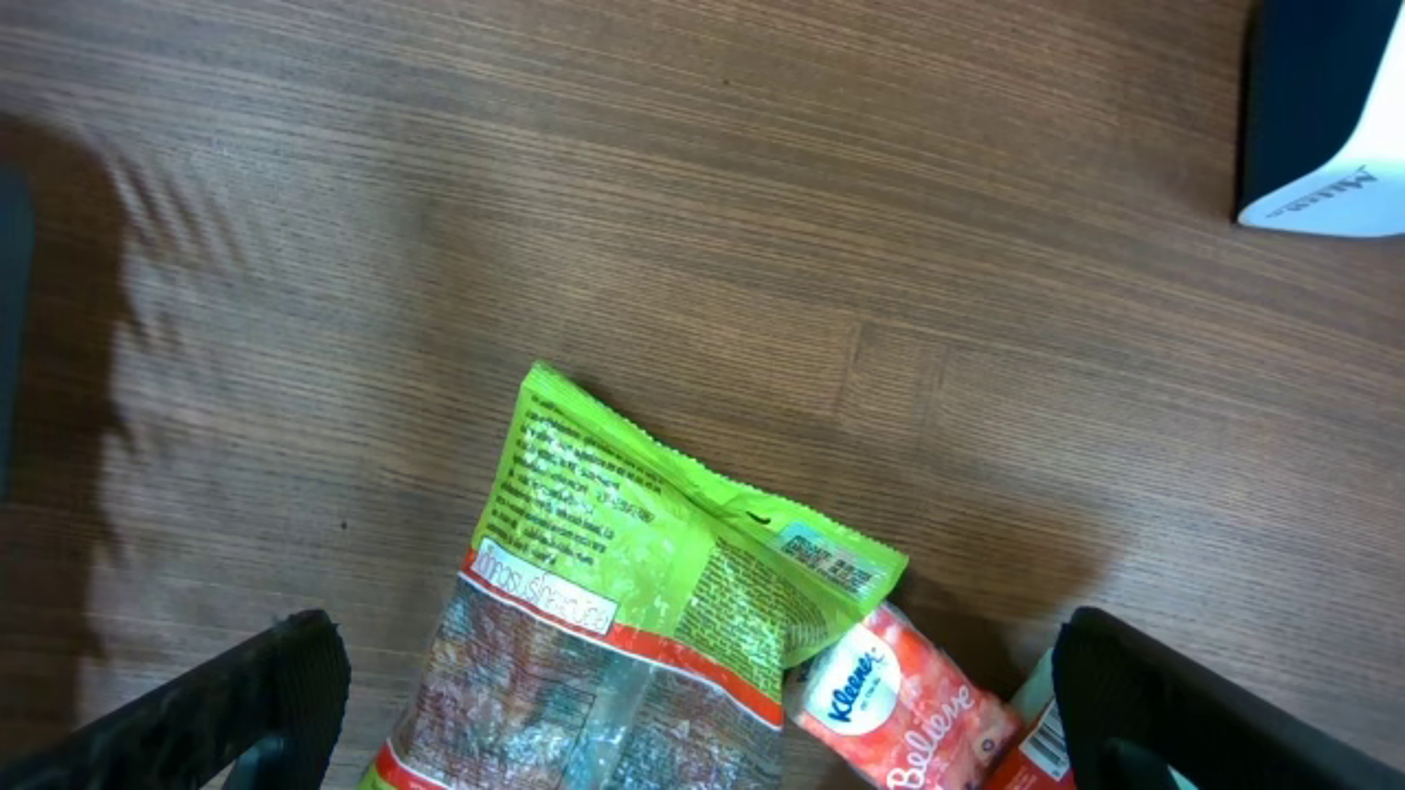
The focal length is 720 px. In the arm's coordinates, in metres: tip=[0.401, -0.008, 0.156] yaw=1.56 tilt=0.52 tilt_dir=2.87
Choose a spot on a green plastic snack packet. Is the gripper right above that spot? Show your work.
Green plastic snack packet: at (661, 582)
Where the gripper would land: (638, 522)
Offset right in the picture ≈ 0.007 m
Offset up in the picture ≈ -0.019 m
Picture right, in the arm's axes = (cos(yaw), sin(yaw)) = (cos(1.56), sin(1.56)) = (0.011, 1.000)
Picture up, in the arm's axes = (-sin(yaw), cos(yaw)) = (-1.000, 0.011)
Move = offset right · picture right + offset up · picture up = 0.007 · (0.011, 1.000) + (-0.019) · (-1.000, 0.011) = (0.019, 0.007) m
New position = tip + move = (0.401, -0.008) + (0.019, 0.007) = (0.420, -0.001) m
Length of the move = √(0.019² + 0.007²) = 0.02025 m
Lined up (within 0.02 m)? 0.02025 ≥ 0.02, so no
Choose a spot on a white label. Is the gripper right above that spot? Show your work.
White label: at (534, 584)
Where the gripper would land: (638, 522)
Offset right in the picture ≈ -0.032 m
Offset up in the picture ≈ -0.020 m
Picture right, in the arm's axes = (cos(yaw), sin(yaw)) = (cos(1.56), sin(1.56)) = (0.011, 1.000)
Picture up, in the arm's axes = (-sin(yaw), cos(yaw)) = (-1.000, 0.011)
Move = offset right · picture right + offset up · picture up = -0.032 · (0.011, 1.000) + (-0.020) · (-1.000, 0.011) = (0.020, -0.032) m
New position = tip + move = (0.401, -0.008) + (0.020, -0.032) = (0.421, -0.040) m
Length of the move = √(0.020² + (-0.032)²) = 0.038 m
Lined up (within 0.02 m)? 0.038 ≥ 0.02, so no
